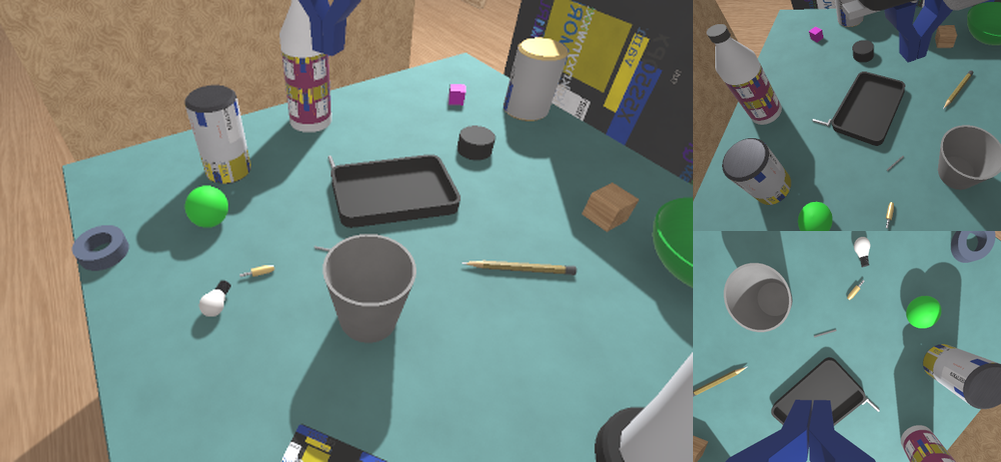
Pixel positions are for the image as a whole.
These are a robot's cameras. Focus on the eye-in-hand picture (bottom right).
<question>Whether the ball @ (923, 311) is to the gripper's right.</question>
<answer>yes</answer>
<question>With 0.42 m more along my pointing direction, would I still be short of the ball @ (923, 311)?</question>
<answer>no</answer>
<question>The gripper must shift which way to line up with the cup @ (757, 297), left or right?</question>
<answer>left</answer>
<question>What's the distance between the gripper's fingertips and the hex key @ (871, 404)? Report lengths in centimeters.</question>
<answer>29.2 cm</answer>
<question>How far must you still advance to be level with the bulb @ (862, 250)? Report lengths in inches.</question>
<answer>9.1 in</answer>
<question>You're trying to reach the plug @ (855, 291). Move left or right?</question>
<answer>right</answer>
